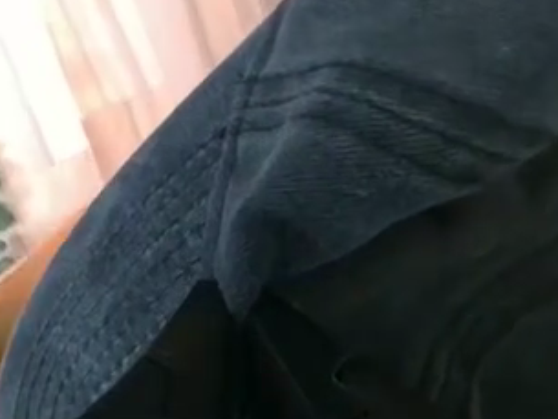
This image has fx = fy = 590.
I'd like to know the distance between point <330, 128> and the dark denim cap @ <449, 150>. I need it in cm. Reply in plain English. The distance separating point <330, 128> and the dark denim cap @ <449, 150> is roughly 2.1 cm.
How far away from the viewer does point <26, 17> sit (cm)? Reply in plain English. From where the picture was taken, point <26, 17> is about 23.6 cm away.
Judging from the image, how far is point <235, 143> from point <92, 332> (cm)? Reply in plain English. A straight line from point <235, 143> to point <92, 332> would be 4.7 cm long.
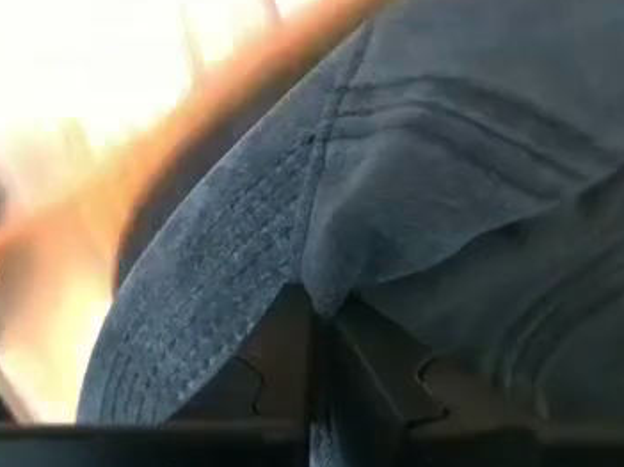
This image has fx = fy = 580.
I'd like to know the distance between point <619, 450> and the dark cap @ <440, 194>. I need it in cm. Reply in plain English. The distance separating point <619, 450> and the dark cap @ <440, 194> is roughly 7.3 cm.
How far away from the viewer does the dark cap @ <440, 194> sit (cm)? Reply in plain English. From where the picture was taken, the dark cap @ <440, 194> is about 10.7 cm away.
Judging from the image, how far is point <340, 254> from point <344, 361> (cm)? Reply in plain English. A straight line from point <340, 254> to point <344, 361> would be 2.4 cm long.
